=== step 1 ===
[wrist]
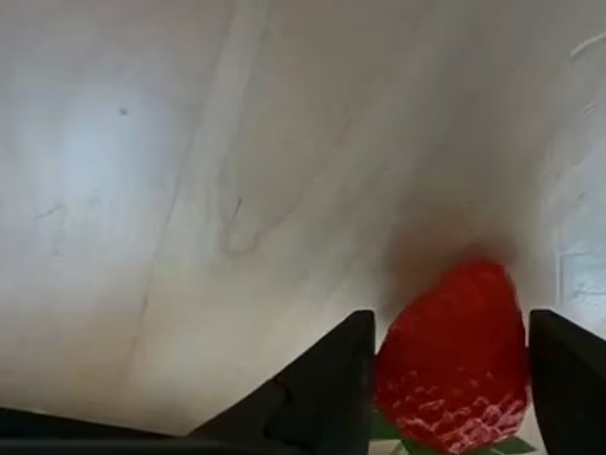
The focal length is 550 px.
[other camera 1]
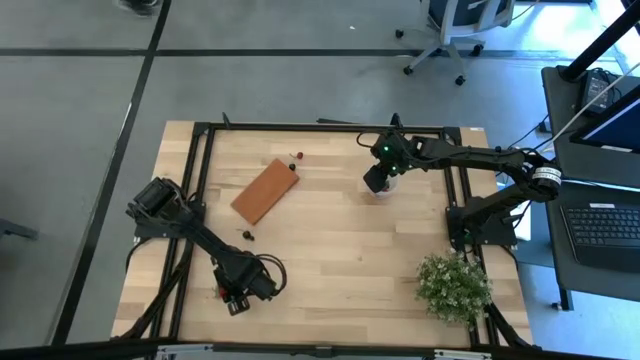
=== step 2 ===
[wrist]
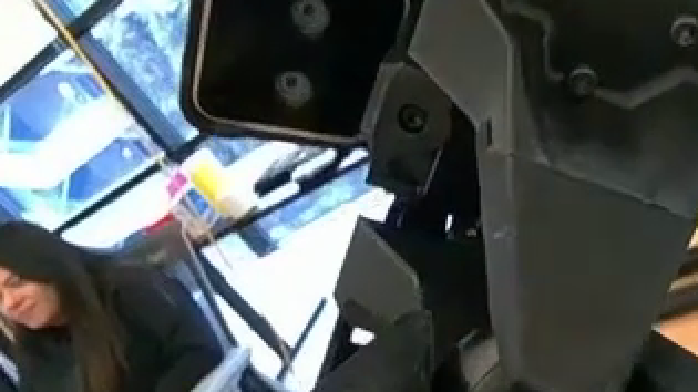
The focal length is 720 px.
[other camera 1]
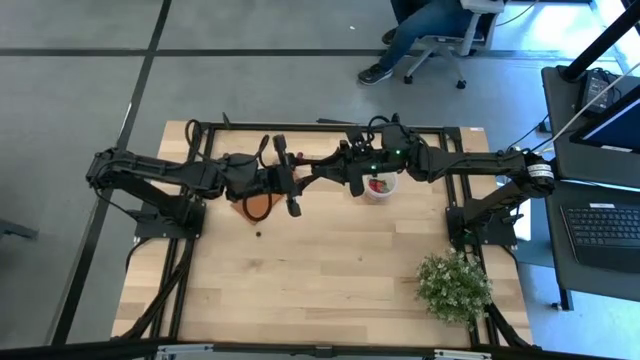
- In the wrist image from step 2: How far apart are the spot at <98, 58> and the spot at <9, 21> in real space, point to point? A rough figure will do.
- 46 cm or so.
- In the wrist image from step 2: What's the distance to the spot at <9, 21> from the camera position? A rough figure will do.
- The camera is 385 cm from the spot at <9, 21>.
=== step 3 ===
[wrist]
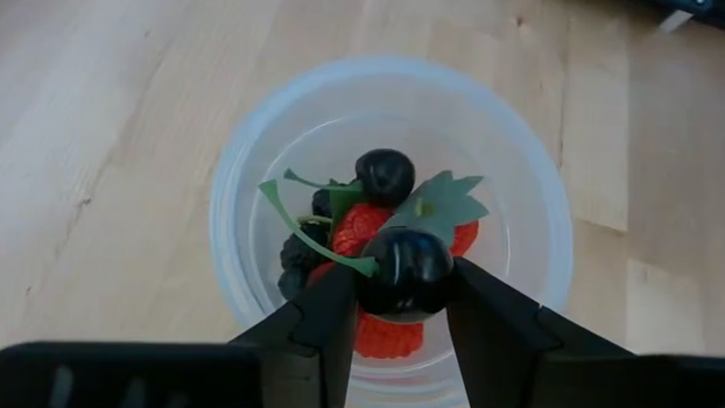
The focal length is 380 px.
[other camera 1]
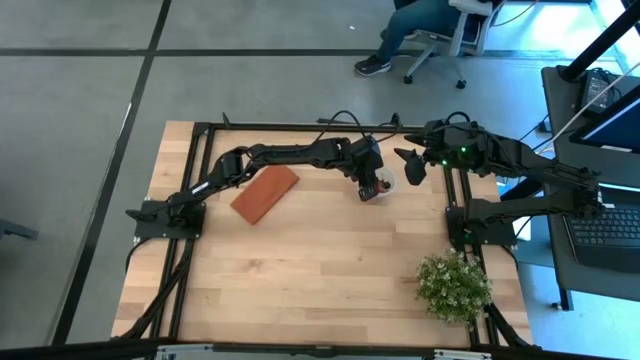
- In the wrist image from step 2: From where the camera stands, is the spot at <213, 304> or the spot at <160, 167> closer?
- The spot at <213, 304> is closer.
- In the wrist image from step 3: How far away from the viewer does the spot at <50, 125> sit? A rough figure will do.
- Depth: 18 cm.
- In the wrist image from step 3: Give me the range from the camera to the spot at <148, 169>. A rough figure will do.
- Around 18 cm.
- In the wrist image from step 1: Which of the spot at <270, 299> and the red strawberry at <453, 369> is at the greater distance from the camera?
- The farther one is the spot at <270, 299>.
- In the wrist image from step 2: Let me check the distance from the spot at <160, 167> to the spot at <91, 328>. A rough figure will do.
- I'd say 253 cm.
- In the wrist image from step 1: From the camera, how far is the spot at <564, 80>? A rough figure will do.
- I'd say 8 cm.
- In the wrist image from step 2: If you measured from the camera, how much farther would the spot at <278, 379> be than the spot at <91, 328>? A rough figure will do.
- 33 cm farther.
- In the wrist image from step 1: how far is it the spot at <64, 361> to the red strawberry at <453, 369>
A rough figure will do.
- Close to 11 cm.
